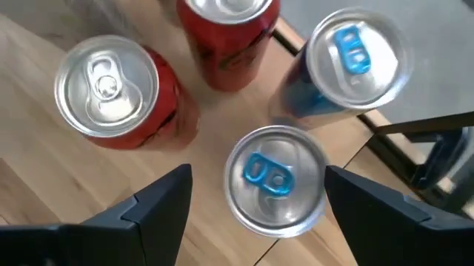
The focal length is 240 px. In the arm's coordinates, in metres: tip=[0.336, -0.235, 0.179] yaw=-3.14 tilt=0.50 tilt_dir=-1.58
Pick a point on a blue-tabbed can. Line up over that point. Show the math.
Blue-tabbed can: at (275, 179)
Where the gripper would land: (262, 174)
Gap right in the image: about 0.006 m
Gap up in the image: about -0.003 m
Image right, in the arm's axes = (cos(yaw), sin(yaw)) = (cos(-3.14), sin(-3.14)) = (-1.000, -0.002)
Image up, in the arm's axes = (-sin(yaw), cos(yaw)) = (0.002, -1.000)
Move = gap right * image right + gap up * image up = 0.006 * (-1.000, -0.002) + (-0.003) * (0.002, -1.000) = (-0.006, 0.003) m
New position = tip + move = (0.336, -0.235) + (-0.006, 0.003) = (0.330, -0.232) m
Distance to move = sqrt((-0.006)^2 + 0.003^2) = 0.007 m
Already lined up (within 0.02 m)? 0.007 < 0.02, so yes
